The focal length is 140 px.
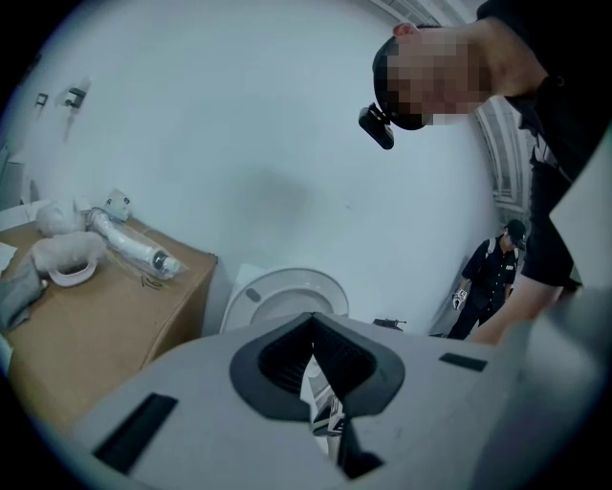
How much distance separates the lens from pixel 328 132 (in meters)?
0.468

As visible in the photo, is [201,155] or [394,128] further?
[394,128]

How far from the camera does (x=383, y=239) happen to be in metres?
0.668

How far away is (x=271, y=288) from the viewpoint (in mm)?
324

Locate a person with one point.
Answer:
(492, 278)

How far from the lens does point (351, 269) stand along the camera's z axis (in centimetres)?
66.4

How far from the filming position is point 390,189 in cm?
60.2

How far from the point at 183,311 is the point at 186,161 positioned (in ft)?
1.554

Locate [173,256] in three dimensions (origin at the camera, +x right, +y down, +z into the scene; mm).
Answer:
(-421, 41, 355)

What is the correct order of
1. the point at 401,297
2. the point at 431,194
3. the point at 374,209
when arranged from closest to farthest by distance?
the point at 374,209
the point at 431,194
the point at 401,297

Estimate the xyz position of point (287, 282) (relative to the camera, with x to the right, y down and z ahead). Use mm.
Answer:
(-50, 95, 335)

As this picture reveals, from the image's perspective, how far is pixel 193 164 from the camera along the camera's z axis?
0.382 meters

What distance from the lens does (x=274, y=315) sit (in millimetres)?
354

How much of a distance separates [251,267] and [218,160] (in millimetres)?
380

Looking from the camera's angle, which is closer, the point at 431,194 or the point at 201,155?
the point at 201,155

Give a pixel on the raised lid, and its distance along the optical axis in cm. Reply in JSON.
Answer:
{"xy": [286, 293], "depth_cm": 34.6}

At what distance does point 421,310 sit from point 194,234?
1651 millimetres

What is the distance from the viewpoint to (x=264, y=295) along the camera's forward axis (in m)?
0.320

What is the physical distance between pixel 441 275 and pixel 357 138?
49.65 inches
